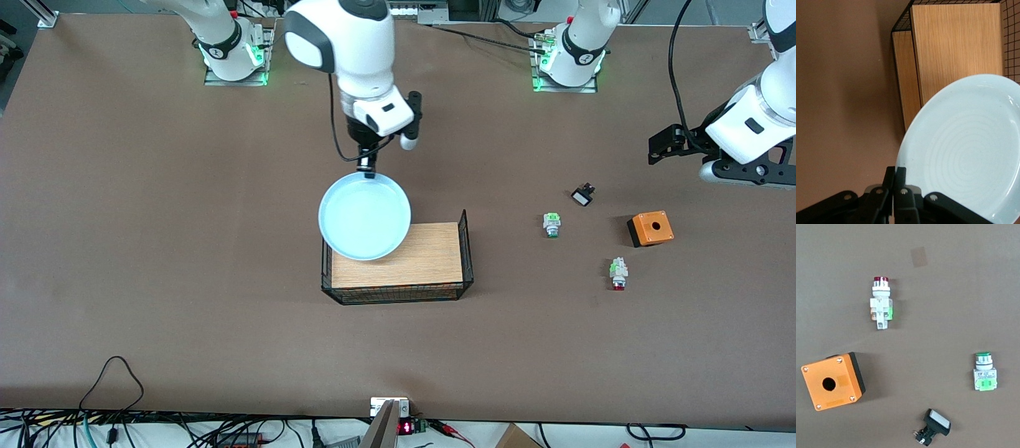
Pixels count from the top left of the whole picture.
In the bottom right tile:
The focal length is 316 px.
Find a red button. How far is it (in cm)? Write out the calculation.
Position in the image: (881, 303)
Endpoints: (881, 276), (881, 329)
Span in pixels = 329 − 276 = 53 px
True span ≈ 8.3 cm
Depth = focal length × true span ÷ span in pixels = 316 × 8.3 ÷ 53 = 49.5 cm
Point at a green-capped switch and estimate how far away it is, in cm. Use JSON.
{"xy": [983, 372], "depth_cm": 53.4}
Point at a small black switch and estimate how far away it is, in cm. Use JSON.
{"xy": [933, 426], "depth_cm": 54.9}
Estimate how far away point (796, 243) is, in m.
0.515
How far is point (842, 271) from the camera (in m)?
0.525
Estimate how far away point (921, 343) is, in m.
0.550
